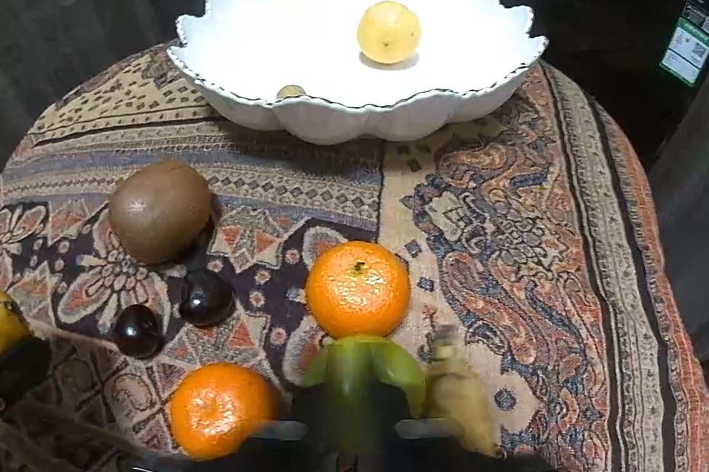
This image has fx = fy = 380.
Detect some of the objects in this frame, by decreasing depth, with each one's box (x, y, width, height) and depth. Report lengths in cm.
1. yellow round fruit: [357, 1, 64, 64]; 25.3 cm
2. brown kiwi: [109, 159, 102, 105]; 18.1 cm
3. dark red cherry: [178, 269, 56, 58]; 17.5 cm
4. dark red cherry: [112, 304, 51, 55]; 16.6 cm
5. ginger root: [424, 326, 72, 130]; 14.2 cm

